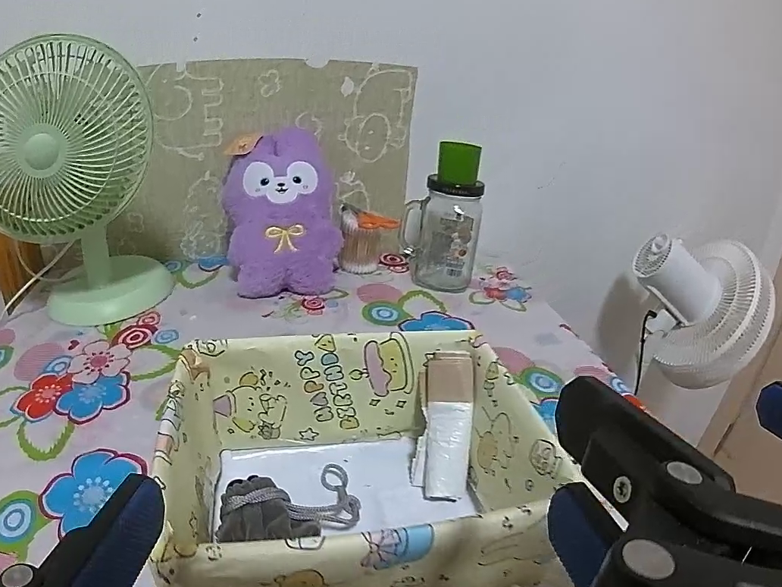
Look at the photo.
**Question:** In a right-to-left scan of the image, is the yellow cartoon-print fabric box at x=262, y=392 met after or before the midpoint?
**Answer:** after

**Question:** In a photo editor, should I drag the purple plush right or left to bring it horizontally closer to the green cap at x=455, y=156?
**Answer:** right

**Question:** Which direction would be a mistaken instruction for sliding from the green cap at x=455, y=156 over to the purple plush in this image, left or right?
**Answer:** right

